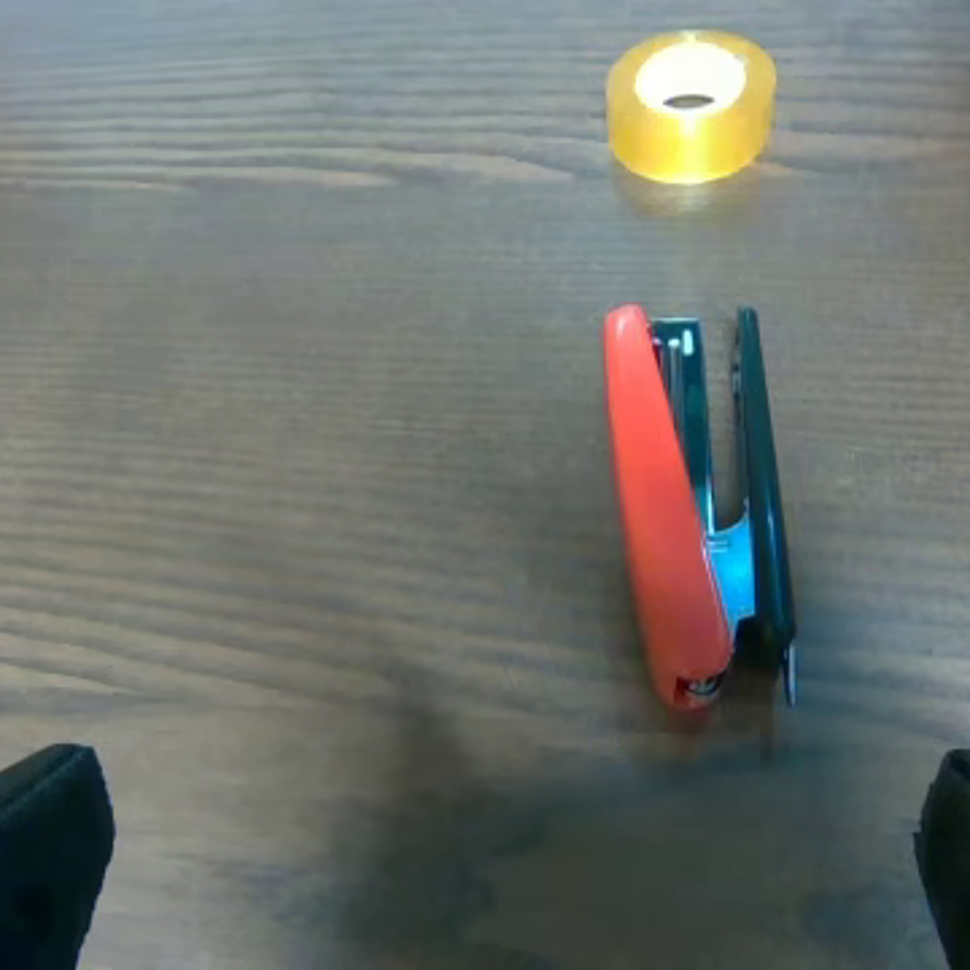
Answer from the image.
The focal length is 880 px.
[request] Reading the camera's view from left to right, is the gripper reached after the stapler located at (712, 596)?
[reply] no
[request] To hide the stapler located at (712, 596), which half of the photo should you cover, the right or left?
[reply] right
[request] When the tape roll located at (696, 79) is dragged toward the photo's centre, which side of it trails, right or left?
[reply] right
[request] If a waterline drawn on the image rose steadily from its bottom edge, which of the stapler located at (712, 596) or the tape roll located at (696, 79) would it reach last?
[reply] the tape roll
